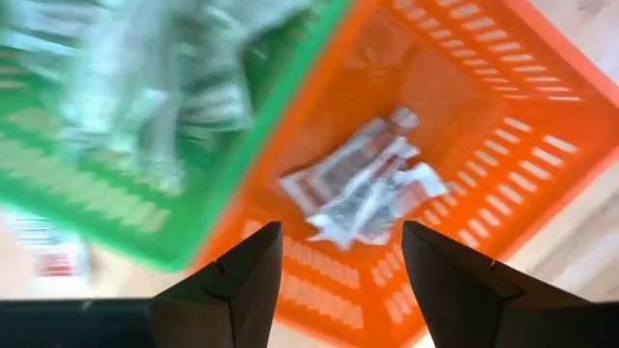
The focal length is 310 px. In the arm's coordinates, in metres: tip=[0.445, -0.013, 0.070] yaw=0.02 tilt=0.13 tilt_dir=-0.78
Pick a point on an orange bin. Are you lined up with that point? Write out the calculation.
Orange bin: pixel (469, 61)
Going straight down, the gripper lands at: (321, 165)
Gap right in the image: about 0.064 m
Gap up in the image: about 0.052 m
Image right, in the arm's axes = (cos(yaw), sin(yaw)) = (cos(0.02), sin(0.02)) = (1.000, 0.020)
Image up, in the arm's axes = (-sin(yaw), cos(yaw)) = (-0.020, 1.000)
Move = gap right * image right + gap up * image up = 0.064 * (1.000, 0.020) + 0.052 * (-0.020, 1.000) = (0.063, 0.053) m
Goal = tip + move = (0.445, -0.013) + (0.063, 0.053) = (0.508, 0.040) m
Distance to move = sqrt(0.063^2 + 0.053^2) = 0.082 m
Lined up (within 0.02 m)? 0.082 >= 0.02, so no
